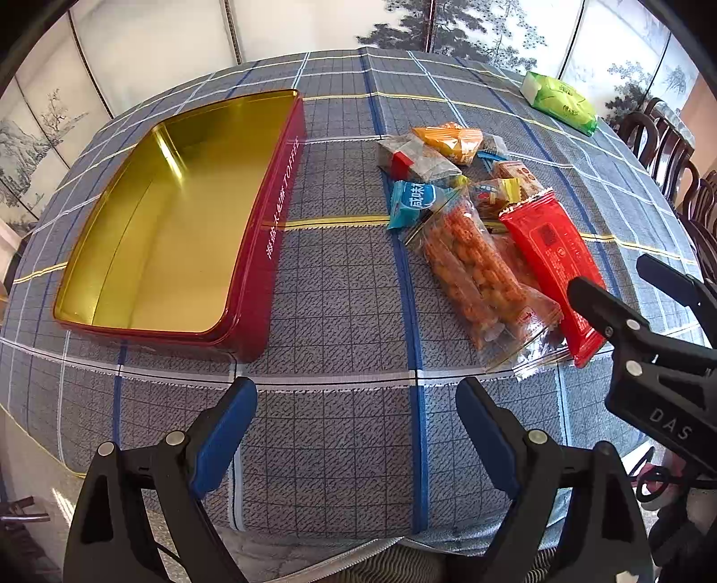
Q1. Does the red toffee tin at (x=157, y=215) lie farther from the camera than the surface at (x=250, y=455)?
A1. yes

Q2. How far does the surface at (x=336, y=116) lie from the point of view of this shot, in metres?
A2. 0.249 metres

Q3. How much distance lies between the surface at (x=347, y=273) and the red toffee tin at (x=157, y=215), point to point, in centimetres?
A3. 19.2 centimetres

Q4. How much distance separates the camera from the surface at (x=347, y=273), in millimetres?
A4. 171 millimetres

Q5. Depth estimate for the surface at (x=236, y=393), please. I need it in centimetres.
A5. 9.1 centimetres

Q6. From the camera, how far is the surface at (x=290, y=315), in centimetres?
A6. 16.0 centimetres

